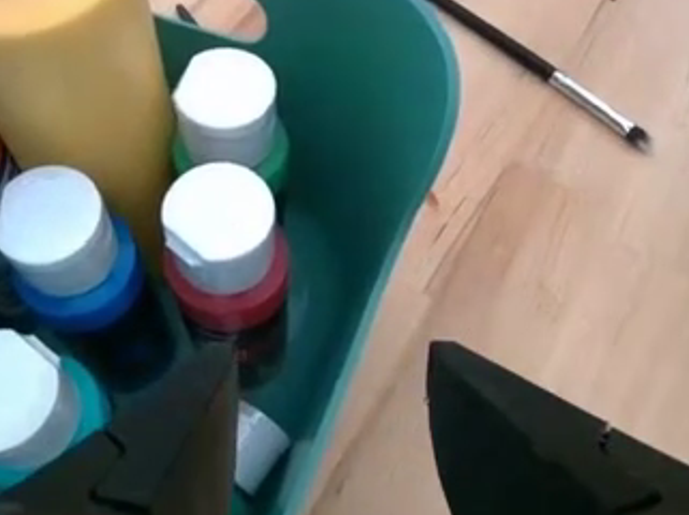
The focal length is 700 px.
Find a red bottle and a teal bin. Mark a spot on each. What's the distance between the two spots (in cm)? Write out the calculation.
Red bottle: at (226, 262), depth ≈ 16.0 cm
Teal bin: at (355, 46), depth ≈ 18.9 cm
Gap in the image plane ≈ 6.7 cm
Depth gap = 18.9 - 16.0 = 2.9 cm
Total distance = √(gap in the image plane² + depth gap²) = √(6.7² + 2.9²) = 7.3 cm
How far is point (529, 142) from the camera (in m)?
0.292
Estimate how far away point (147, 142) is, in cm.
19.1
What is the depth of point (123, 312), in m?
0.190
